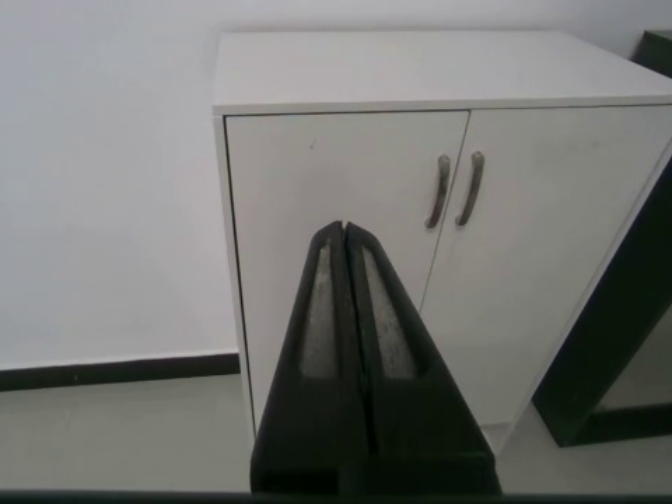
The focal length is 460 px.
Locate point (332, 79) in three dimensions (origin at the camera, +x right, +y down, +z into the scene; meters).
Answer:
(-0.005, -0.193, 0.511)

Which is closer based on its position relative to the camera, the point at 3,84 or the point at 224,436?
the point at 3,84

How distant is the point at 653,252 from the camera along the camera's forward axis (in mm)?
786

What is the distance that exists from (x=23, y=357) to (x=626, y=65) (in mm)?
1277

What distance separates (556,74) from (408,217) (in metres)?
0.25

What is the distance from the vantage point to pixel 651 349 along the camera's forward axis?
0.86 metres

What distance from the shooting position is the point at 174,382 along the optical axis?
1.11 m

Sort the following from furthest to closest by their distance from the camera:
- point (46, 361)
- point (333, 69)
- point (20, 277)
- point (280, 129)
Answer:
point (46, 361), point (20, 277), point (333, 69), point (280, 129)

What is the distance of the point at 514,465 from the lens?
41.69 inches

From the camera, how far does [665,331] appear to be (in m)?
0.83

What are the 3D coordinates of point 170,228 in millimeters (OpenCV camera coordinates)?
(-323, -45, 864)

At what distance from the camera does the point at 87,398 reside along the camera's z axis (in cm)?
106.5

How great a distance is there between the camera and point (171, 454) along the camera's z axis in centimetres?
99.4

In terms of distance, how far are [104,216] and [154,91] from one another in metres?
0.26

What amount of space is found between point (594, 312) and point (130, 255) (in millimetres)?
922

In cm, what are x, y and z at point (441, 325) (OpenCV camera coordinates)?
(16.2, 11.4, 72.0)

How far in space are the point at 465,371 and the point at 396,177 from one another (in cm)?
44.0

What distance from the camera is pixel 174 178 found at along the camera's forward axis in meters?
0.80

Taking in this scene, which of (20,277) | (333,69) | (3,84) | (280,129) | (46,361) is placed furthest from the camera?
(46,361)

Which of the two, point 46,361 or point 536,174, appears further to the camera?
point 46,361

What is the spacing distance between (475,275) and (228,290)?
0.54 metres

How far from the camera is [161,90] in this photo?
706mm

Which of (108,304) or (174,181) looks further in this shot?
(108,304)
